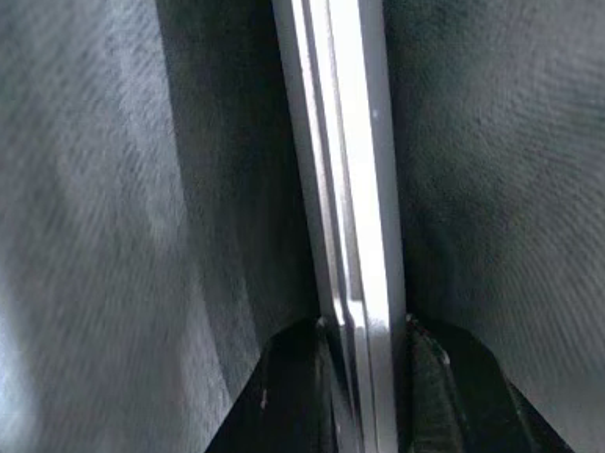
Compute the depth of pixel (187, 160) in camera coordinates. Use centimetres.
about 8.9cm
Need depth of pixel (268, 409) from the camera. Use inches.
about 2.7in
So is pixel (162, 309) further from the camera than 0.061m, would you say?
yes
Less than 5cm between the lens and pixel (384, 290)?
no
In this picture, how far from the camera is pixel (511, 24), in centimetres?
about 7.7cm
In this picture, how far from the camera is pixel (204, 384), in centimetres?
about 10.5cm
